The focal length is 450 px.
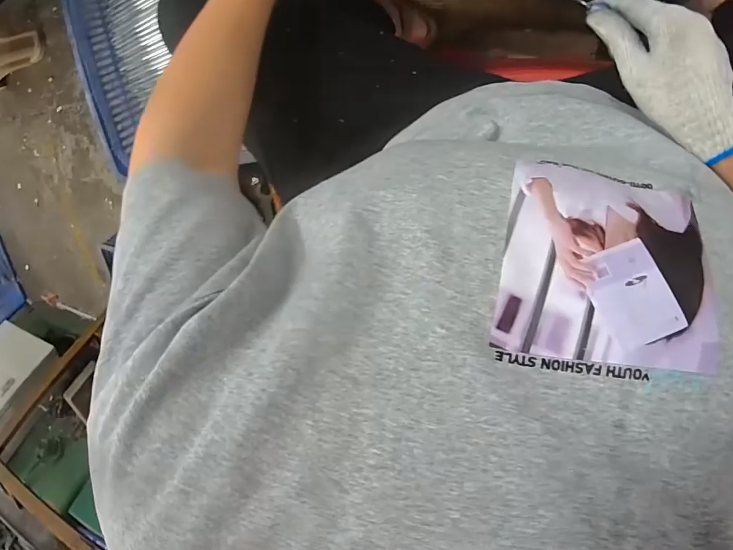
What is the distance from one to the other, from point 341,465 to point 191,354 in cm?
7.5

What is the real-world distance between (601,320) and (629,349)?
17 mm

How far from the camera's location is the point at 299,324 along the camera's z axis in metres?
0.174

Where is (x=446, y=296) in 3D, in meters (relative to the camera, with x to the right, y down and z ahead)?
(0.032, 0.009, 0.178)

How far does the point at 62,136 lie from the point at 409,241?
1405 mm

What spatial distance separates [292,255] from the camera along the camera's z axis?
219mm

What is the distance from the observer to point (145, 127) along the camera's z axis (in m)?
0.271

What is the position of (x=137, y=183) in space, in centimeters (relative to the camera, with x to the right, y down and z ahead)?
(-14.6, -5.2, 25.3)

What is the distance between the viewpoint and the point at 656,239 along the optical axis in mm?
160

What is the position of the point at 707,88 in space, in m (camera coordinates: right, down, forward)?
(0.198, -0.104, 0.190)

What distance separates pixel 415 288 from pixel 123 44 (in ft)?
2.730

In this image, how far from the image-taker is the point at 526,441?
14.6 centimetres

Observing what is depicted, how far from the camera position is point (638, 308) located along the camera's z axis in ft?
0.502

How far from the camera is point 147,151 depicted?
0.878ft

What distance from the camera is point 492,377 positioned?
6.43 inches

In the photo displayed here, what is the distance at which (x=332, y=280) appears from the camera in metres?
0.181
